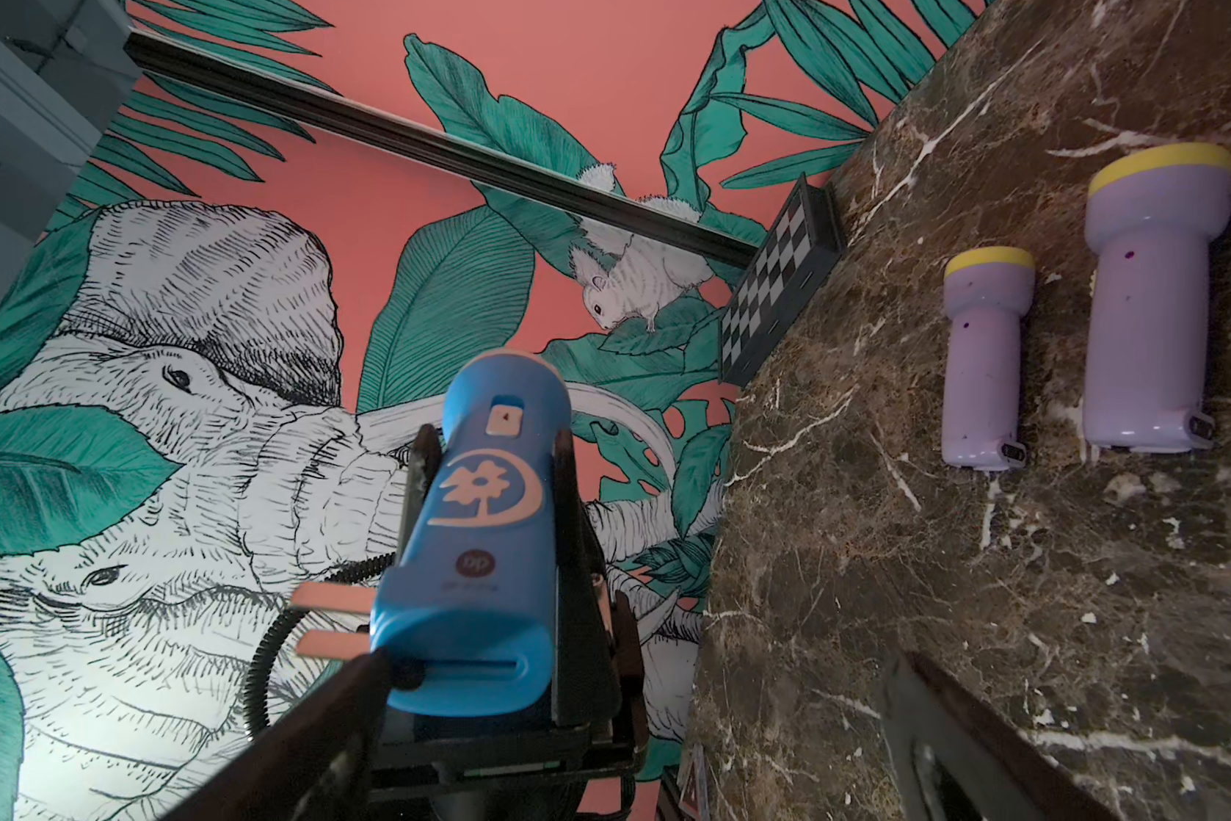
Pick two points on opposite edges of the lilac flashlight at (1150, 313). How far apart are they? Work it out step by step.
Actual span ~ 12.2 cm
Edges: (1139, 451), (1164, 146)
Span in the image = sqrt((1164 - 1139)**2 + (451 - 146)**2) = 306 px
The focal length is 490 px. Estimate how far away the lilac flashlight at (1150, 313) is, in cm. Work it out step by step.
Distance = focal length * actual span / span in the image = 490 * 12.2 / 306 = 19.5 cm
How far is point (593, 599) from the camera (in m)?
0.144
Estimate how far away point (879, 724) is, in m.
0.333
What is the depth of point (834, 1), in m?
0.461
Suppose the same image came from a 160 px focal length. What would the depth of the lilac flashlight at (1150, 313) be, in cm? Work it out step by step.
Distance = focal length * actual span / span in the image = 160 * 12.2 / 306 = 6.4 cm
